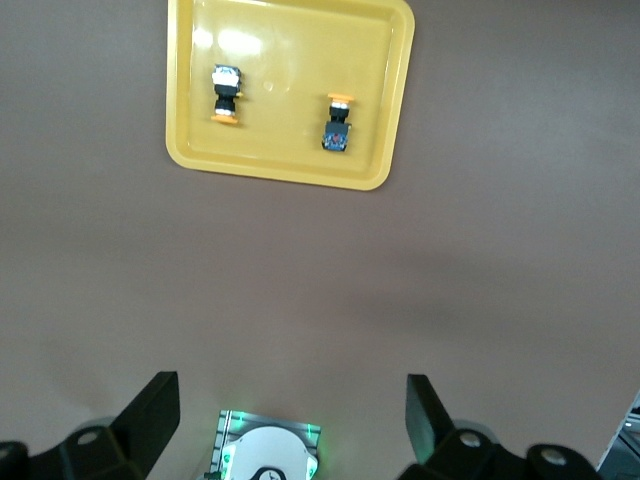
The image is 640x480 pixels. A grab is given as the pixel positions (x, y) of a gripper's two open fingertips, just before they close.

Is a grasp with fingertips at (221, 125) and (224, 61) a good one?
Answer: Yes

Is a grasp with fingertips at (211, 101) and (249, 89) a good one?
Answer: Yes

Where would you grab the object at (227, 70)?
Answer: [[210, 93], [248, 97]]

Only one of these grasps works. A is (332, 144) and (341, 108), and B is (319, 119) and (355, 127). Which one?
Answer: B

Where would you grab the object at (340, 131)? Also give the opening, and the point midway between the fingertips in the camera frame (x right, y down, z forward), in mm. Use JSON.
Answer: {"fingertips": [[319, 123], [354, 129]], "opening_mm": 54, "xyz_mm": [22, -173, 581]}

